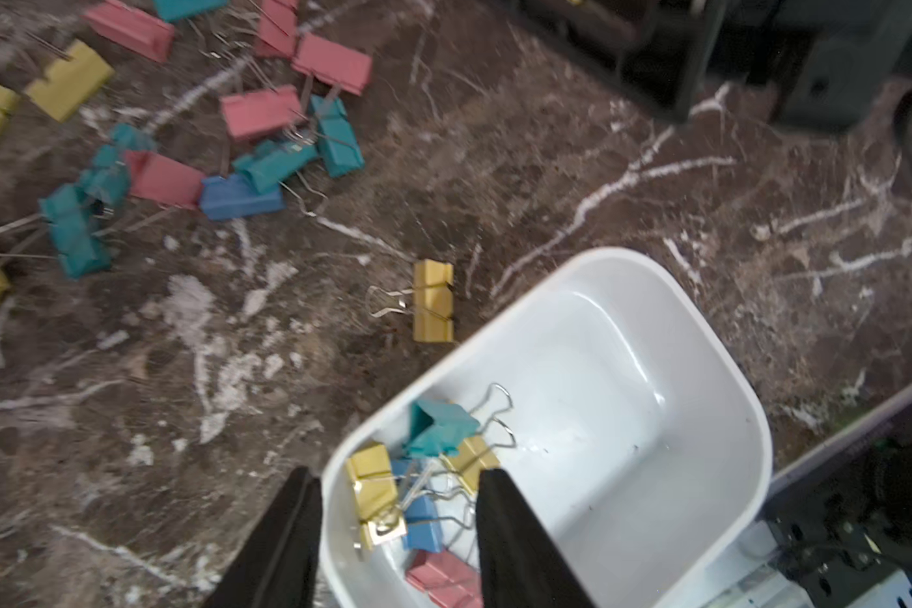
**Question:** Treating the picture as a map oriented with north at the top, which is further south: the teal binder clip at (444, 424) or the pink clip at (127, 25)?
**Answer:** the teal binder clip

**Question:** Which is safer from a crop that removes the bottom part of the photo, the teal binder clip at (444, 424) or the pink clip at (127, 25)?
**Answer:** the pink clip

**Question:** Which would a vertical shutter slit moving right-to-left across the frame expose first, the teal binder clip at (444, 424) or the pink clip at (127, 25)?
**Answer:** the teal binder clip

